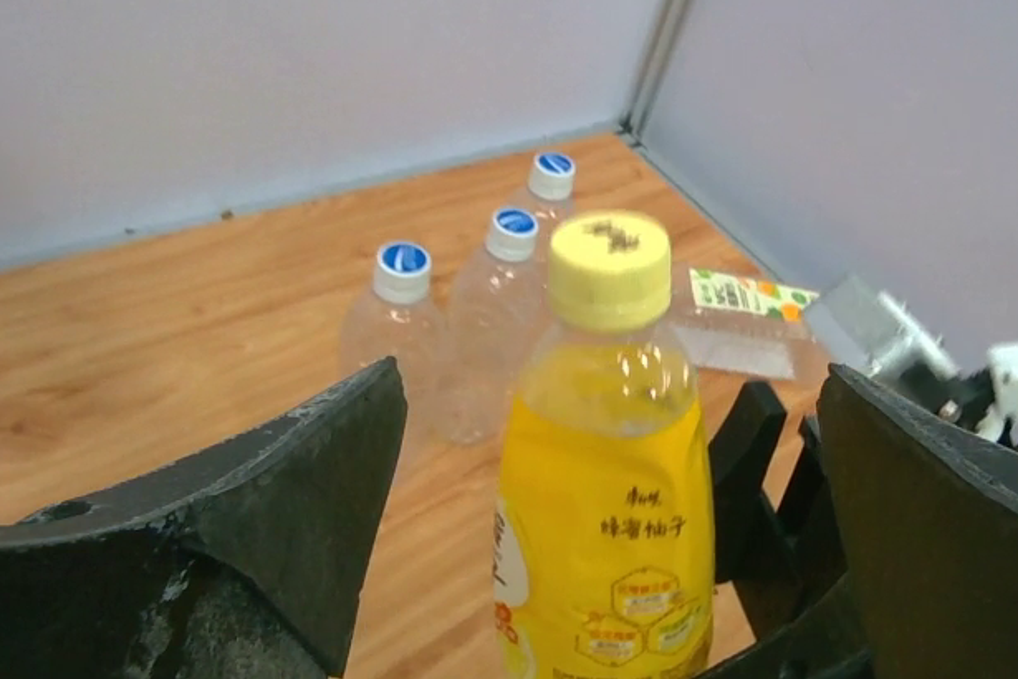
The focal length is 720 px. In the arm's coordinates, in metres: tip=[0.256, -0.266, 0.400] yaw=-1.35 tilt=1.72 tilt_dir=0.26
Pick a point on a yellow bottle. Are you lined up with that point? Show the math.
Yellow bottle: pixel (603, 520)
Where the gripper would land if lowered straight down: (518, 601)
Offset right in the picture ≈ 0.014 m
Offset up in the picture ≈ 0.003 m
Picture right, in the arm's axes = (cos(yaw), sin(yaw)) = (cos(-1.35), sin(-1.35)) = (0.219, -0.976)
Picture up, in the arm's axes = (-sin(yaw), cos(yaw)) = (0.976, 0.219)
Move = offset right · picture right + offset up · picture up = 0.014 · (0.219, -0.976) + 0.003 · (0.976, 0.219) = (0.006, -0.013) m
Goal = tip + move = (0.256, -0.266) + (0.006, -0.013) = (0.262, -0.279) m
Distance to move = √(0.006² + (-0.013)²) = 0.014 m
Lined up (within 0.02 m)? 0.014 < 0.02, so yes
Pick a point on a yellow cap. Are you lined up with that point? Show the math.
Yellow cap: pixel (608, 259)
Where the gripper would land if lowered straight down: (518, 601)
Offset right in the picture ≈ -0.003 m
Offset up in the picture ≈ 0.031 m
Picture right, in the arm's axes = (cos(yaw), sin(yaw)) = (cos(-1.35), sin(-1.35)) = (0.219, -0.976)
Picture up, in the arm's axes = (-sin(yaw), cos(yaw)) = (0.976, 0.219)
Move = offset right · picture right + offset up · picture up = -0.003 · (0.219, -0.976) + 0.031 · (0.976, 0.219) = (0.030, 0.010) m
Goal = tip + move = (0.256, -0.266) + (0.030, 0.010) = (0.286, -0.256) m
Distance to move = √(0.030² + 0.010²) = 0.032 m
Lined up (within 0.02 m)? 0.032 ≥ 0.02, so no
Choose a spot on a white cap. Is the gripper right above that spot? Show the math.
White cap: pixel (403, 259)
Where the gripper would land if lowered straight down: (518, 601)
Offset right in the picture ≈ -0.077 m
Offset up in the picture ≈ 0.209 m
Picture right, in the arm's axes = (cos(yaw), sin(yaw)) = (cos(-1.35), sin(-1.35)) = (0.219, -0.976)
Picture up, in the arm's axes = (-sin(yaw), cos(yaw)) = (0.976, 0.219)
Move = offset right · picture right + offset up · picture up = -0.077 · (0.219, -0.976) + 0.209 · (0.976, 0.219) = (0.187, 0.121) m
Goal = tip + move = (0.256, -0.266) + (0.187, 0.121) = (0.443, -0.145) m
Distance to move = √(0.187² + 0.121²) = 0.223 m
Lined up (within 0.02 m)? 0.223 ≥ 0.02, so no
